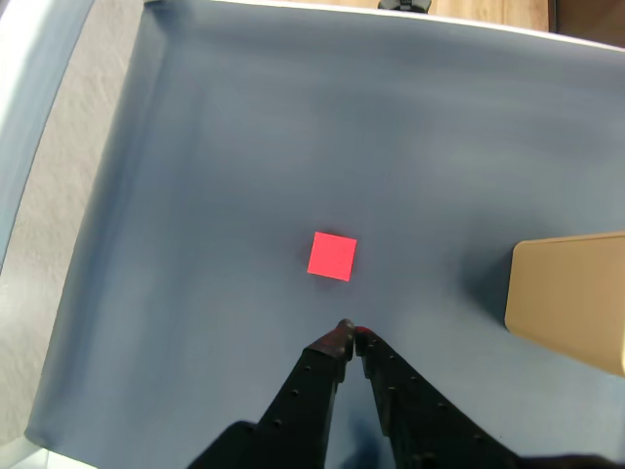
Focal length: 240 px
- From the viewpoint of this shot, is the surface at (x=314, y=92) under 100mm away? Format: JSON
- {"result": false}
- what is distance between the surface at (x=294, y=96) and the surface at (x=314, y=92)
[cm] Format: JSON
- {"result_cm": 1.9}
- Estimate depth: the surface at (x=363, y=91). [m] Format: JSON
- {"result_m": 0.219}
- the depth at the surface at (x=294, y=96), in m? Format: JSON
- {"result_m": 0.223}
